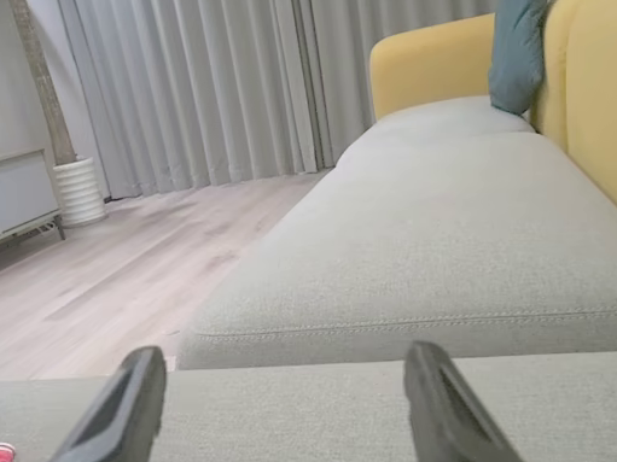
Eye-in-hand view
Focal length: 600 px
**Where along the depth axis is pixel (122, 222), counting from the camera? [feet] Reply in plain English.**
The depth is 10.9 ft.

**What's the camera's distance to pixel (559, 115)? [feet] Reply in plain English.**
It's 5.2 ft away.

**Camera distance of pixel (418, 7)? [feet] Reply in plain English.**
It's roughly 11.6 ft from the lens.

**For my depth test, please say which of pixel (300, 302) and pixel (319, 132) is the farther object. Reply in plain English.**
Probably pixel (319, 132).

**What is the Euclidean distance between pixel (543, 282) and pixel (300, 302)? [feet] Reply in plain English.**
roughly 0.8 ft

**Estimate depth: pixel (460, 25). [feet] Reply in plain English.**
9.2 ft from the camera.

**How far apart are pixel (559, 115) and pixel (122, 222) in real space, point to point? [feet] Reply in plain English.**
Somewhere around 8.0 ft.

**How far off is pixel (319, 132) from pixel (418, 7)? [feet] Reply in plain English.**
Around 2.9 ft.

